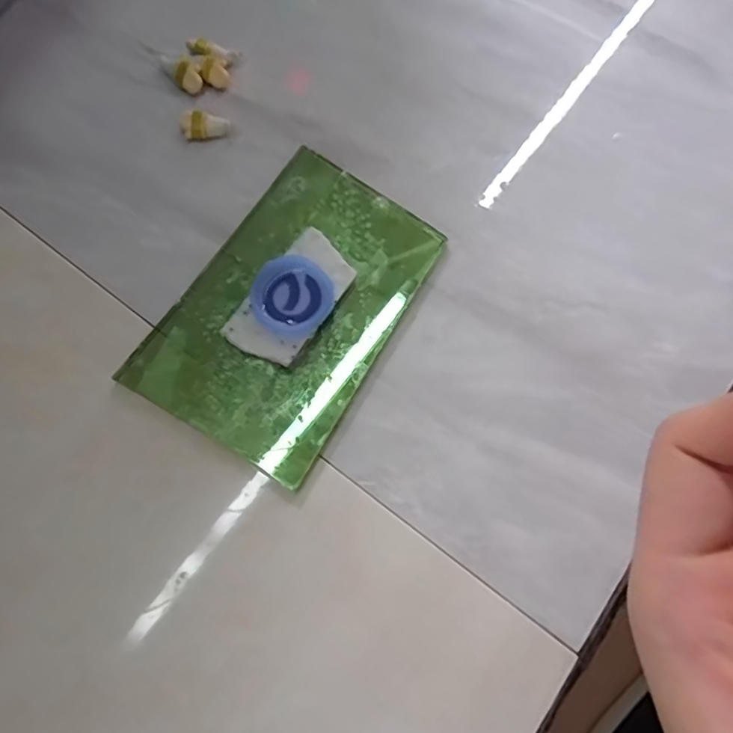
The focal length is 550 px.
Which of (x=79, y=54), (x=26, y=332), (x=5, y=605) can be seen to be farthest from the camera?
(x=79, y=54)

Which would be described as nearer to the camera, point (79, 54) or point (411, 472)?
point (411, 472)

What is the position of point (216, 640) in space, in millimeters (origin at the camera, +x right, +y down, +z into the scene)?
(-44, 80, 161)

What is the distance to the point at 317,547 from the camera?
0.553 feet

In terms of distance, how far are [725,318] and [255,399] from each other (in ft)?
0.535

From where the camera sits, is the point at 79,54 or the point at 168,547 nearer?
the point at 168,547

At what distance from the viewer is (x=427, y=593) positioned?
166 millimetres

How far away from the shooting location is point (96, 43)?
215mm

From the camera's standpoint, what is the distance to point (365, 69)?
8.47 inches

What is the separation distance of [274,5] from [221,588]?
22.4 cm

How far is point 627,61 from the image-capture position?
22.1cm

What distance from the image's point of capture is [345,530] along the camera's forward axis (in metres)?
0.170

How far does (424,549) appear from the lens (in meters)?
0.168

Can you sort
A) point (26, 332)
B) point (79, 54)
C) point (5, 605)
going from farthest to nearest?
point (79, 54) > point (26, 332) > point (5, 605)

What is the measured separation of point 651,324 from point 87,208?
0.203 metres

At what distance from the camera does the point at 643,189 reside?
8.07 inches

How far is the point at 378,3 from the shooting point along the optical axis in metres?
0.223

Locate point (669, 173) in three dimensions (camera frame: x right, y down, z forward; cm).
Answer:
(11.4, -7.3, 20.7)

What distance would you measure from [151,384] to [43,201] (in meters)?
0.083

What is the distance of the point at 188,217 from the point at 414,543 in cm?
13.6

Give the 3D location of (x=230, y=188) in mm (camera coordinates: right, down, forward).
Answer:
(-50, -65, 201)

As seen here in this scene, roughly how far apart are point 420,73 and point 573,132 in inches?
2.51

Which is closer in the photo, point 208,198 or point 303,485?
point 303,485
